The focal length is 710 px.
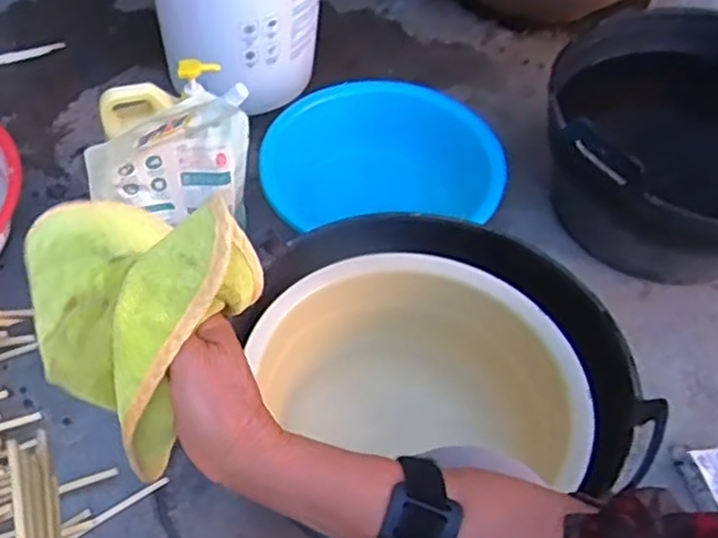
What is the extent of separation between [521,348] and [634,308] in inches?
9.07

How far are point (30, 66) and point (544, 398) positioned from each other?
3.495 ft

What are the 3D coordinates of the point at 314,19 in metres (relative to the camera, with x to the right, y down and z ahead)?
(-0.081, -0.382, 1.170)

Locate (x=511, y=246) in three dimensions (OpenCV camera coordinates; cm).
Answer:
(15.8, -1.9, 82.0)

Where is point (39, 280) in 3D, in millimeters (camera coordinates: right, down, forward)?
(-184, 7, 385)

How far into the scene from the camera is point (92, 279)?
370 millimetres

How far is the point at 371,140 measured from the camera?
1079mm

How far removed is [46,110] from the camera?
1.253 m

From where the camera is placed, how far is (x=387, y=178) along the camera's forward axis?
3.514ft

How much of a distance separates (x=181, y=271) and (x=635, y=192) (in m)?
0.675

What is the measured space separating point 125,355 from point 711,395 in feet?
2.488

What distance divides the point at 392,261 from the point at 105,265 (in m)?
0.518

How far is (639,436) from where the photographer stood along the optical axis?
2.233ft

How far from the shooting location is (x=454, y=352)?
84.8cm

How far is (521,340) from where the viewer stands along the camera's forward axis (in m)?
0.809

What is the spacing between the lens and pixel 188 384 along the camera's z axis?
344 mm

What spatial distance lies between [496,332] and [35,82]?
96.0 centimetres

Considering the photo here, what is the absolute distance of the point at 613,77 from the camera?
41.33 inches
